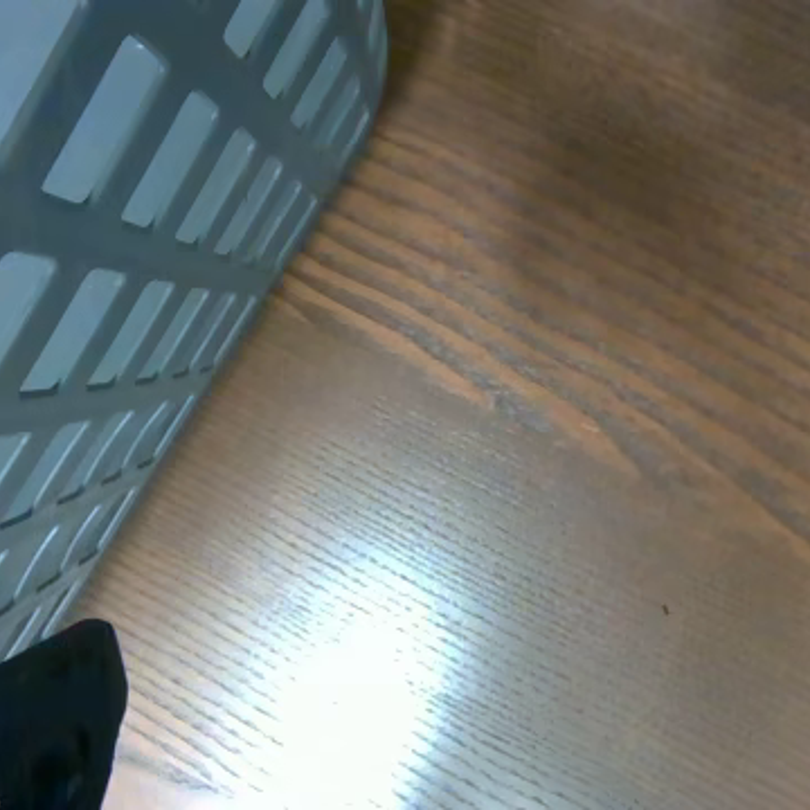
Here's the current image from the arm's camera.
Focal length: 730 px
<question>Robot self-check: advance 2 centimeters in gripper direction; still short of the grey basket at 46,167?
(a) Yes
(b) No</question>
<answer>(a)</answer>
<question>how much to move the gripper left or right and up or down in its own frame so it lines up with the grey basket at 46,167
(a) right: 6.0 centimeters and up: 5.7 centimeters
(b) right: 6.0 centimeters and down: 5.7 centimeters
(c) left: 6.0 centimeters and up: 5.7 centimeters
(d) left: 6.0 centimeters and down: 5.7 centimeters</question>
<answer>(c)</answer>
